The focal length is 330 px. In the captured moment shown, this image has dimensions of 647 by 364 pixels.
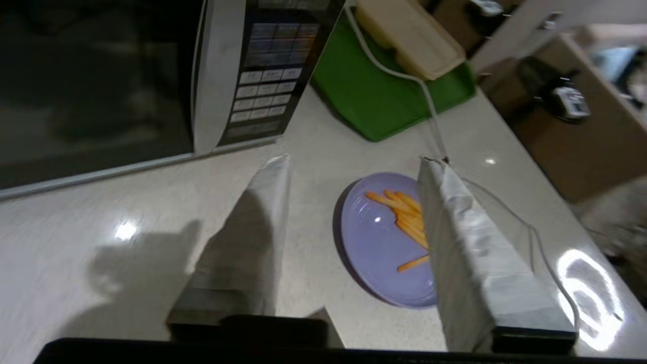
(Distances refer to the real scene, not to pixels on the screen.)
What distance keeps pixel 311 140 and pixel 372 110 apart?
14.3 cm

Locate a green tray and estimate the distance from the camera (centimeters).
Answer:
[383,91], 60.5 centimeters

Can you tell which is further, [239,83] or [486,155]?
[486,155]

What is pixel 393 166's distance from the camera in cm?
53.3

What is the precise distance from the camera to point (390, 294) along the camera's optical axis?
0.422 m

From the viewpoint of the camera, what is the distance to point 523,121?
58.80 inches

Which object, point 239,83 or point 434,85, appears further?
point 434,85

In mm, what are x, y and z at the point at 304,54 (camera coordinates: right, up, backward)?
(-19, 129, -329)

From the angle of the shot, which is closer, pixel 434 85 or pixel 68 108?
pixel 68 108

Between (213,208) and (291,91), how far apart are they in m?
0.168

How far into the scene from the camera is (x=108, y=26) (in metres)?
0.223

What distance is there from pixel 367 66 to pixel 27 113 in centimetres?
51.3

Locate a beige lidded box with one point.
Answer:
[410,35]

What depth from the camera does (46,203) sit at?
339mm

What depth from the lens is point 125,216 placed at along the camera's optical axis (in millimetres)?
359

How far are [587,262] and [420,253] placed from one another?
1.275 feet

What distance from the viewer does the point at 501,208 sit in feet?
1.916

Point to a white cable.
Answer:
(426,93)

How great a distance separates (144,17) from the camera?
23.0 centimetres

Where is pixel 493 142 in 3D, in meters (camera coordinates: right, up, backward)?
(0.345, 0.082, -0.656)
